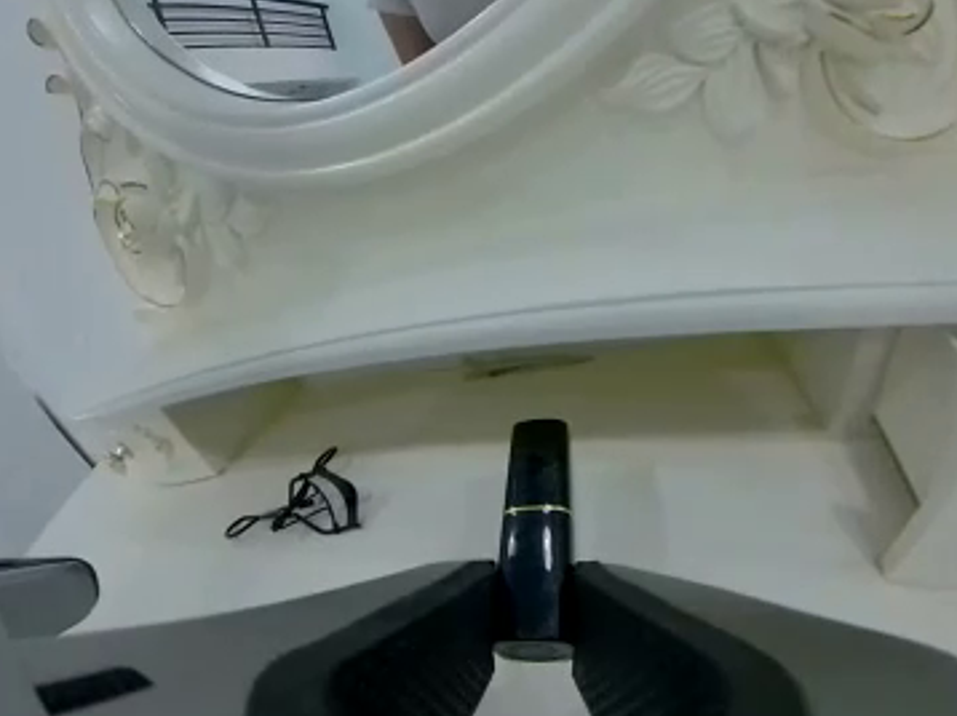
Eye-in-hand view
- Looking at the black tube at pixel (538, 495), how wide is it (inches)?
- Looks like 0.8 in.
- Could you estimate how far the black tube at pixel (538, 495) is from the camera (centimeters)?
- Around 12.2 cm.
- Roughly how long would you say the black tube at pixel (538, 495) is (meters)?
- close to 0.069 m
